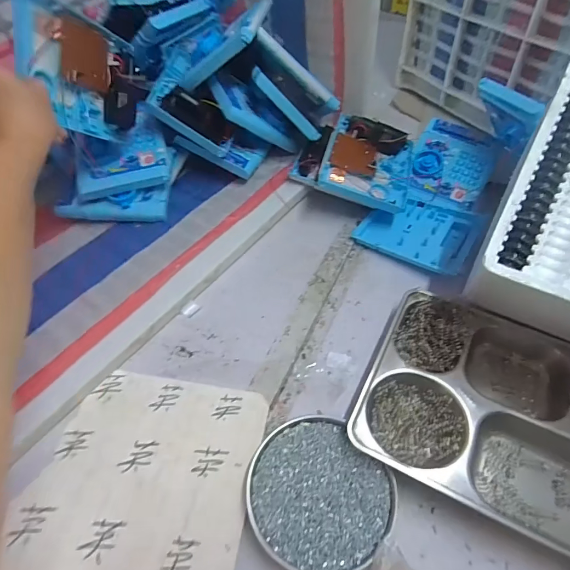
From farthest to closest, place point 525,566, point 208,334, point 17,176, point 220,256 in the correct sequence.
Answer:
point 220,256
point 208,334
point 525,566
point 17,176

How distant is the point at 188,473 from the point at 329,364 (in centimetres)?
19.4

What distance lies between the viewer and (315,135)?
636mm

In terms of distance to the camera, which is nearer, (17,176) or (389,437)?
(17,176)

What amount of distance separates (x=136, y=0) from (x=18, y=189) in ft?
1.46

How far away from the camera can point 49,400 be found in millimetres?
431

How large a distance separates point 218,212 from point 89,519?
415 mm

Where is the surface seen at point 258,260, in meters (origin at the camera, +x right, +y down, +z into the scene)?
(-0.038, -0.036, 0.576)

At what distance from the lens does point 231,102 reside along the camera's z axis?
1.935ft

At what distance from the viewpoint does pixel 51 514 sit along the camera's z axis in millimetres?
383

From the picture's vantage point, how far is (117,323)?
0.50 meters

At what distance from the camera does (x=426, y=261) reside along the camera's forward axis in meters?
0.56

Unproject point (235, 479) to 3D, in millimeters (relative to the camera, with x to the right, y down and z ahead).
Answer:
(-49, 192, 394)

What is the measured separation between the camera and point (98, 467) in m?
0.41

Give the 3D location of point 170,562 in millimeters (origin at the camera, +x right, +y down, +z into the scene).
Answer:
(-101, 244, 352)

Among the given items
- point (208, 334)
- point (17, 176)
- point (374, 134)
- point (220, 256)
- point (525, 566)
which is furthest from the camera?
point (374, 134)

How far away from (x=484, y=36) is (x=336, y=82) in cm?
25.4

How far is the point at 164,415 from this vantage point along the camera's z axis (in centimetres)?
44.0

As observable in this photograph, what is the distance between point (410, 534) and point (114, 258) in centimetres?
49.0

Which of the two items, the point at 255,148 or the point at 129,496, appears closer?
the point at 129,496

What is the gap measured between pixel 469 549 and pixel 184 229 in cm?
50.5

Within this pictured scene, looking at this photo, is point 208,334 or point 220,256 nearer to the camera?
point 208,334

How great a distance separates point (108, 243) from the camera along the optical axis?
0.59 meters
